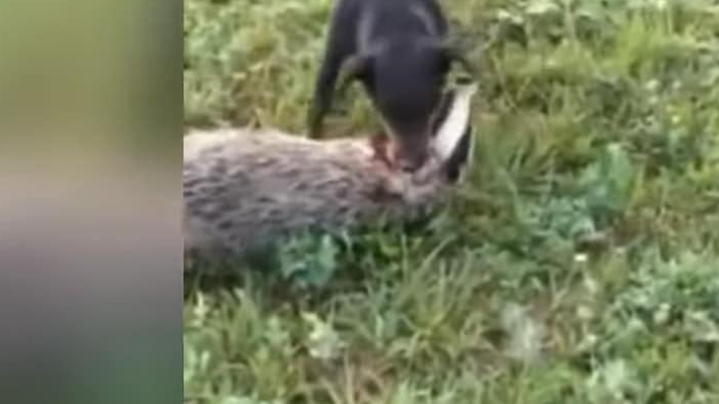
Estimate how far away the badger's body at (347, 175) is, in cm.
169.4
